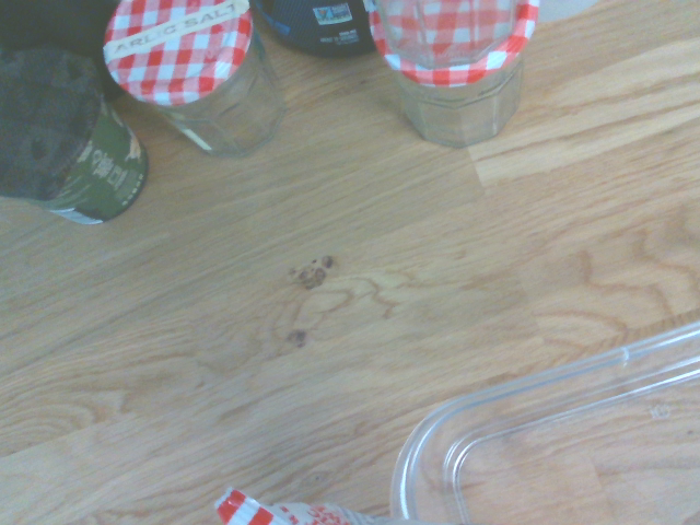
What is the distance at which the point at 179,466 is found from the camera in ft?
1.31

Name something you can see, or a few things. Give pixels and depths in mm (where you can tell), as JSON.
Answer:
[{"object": "container", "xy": [525, 453], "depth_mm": 364}, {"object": "chip bag", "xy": [268, 512]}]

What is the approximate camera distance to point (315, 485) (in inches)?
15.03

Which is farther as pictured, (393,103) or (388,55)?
(393,103)

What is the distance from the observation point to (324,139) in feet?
1.45

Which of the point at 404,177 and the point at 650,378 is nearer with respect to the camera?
the point at 650,378

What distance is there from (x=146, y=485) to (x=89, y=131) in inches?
8.31

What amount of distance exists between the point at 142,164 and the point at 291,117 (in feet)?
0.34

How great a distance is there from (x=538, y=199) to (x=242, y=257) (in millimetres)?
190

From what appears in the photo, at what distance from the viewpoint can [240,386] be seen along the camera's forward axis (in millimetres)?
407

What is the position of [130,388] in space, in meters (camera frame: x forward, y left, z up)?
(0.420, 0.139, -0.083)

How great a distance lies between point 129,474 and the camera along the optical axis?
0.41 meters

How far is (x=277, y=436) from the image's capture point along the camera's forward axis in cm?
39.4

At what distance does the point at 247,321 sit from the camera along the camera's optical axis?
41.8 cm

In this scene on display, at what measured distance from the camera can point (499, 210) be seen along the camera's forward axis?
1.331 feet

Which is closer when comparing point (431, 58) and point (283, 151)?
point (431, 58)

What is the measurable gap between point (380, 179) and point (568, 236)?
0.395 ft

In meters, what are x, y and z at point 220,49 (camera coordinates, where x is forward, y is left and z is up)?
(0.364, 0.071, 0.113)
